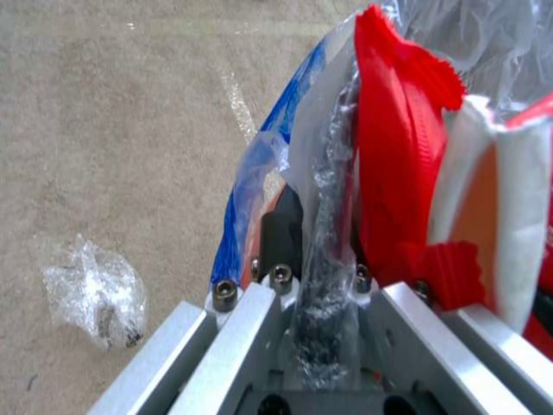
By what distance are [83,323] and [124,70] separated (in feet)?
1.273

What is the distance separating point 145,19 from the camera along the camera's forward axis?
64.3 centimetres

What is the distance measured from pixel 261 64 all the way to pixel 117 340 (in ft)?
1.966

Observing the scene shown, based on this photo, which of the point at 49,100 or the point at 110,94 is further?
the point at 110,94

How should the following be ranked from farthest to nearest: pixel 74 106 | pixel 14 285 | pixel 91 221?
pixel 74 106, pixel 91 221, pixel 14 285

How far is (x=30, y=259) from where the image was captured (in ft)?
1.307

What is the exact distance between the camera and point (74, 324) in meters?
0.394

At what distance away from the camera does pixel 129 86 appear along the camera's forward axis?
0.568m

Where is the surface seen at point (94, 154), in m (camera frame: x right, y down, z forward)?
(-0.320, -0.068, 0.491)

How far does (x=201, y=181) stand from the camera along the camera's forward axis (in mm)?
566

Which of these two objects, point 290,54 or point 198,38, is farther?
point 290,54

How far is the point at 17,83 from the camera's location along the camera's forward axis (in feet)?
1.559

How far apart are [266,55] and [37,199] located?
0.583 m

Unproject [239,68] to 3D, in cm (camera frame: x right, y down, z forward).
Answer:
(-9.7, -26.5, 72.4)

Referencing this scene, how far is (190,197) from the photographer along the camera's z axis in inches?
21.45

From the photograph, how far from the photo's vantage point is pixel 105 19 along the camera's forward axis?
1.951 ft

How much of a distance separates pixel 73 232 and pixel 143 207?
105mm

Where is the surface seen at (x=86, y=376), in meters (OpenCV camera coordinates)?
(-0.260, 0.173, 0.380)

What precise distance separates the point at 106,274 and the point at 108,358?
0.091 meters

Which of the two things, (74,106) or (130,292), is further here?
(74,106)

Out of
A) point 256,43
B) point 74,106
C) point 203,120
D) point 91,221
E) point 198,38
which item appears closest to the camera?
point 91,221

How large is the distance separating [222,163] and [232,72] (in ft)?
0.694

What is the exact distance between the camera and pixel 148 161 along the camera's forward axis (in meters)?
0.531
